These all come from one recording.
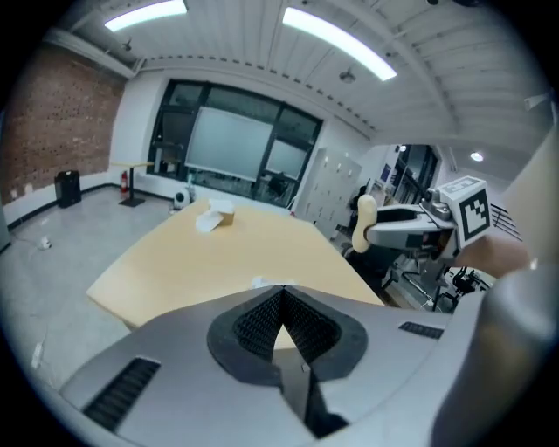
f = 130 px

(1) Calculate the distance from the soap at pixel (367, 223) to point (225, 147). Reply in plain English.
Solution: Best guess: 2.97 m.
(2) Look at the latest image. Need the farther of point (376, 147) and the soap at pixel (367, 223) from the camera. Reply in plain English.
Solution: Point (376, 147) is the farther one.
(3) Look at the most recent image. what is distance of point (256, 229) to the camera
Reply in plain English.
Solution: It's roughly 0.75 m from the lens.
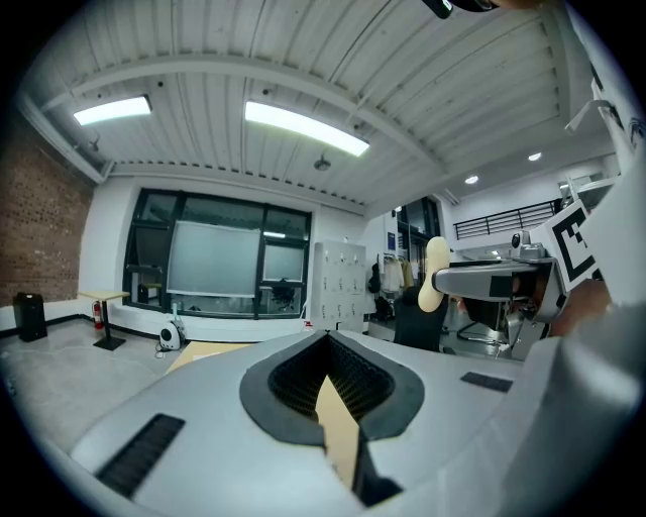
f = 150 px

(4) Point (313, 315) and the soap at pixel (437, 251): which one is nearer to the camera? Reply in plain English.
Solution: I'd say the soap at pixel (437, 251).
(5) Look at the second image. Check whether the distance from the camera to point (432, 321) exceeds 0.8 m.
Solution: Yes
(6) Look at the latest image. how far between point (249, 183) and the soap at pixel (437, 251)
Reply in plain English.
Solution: That's roughly 2.85 m.
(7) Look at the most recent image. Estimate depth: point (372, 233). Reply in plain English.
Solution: Point (372, 233) sits about 3.46 m away.
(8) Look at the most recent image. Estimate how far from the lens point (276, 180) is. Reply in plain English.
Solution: The camera is 2.50 m from point (276, 180).
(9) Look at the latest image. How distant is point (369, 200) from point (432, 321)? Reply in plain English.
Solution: 2.63 m
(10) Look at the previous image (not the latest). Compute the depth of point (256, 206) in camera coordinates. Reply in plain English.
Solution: About 2.86 m from the camera.
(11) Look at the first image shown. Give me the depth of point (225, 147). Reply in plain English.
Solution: The camera is 2.38 m from point (225, 147).
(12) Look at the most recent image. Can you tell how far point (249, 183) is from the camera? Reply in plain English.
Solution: 2.29 m from the camera.
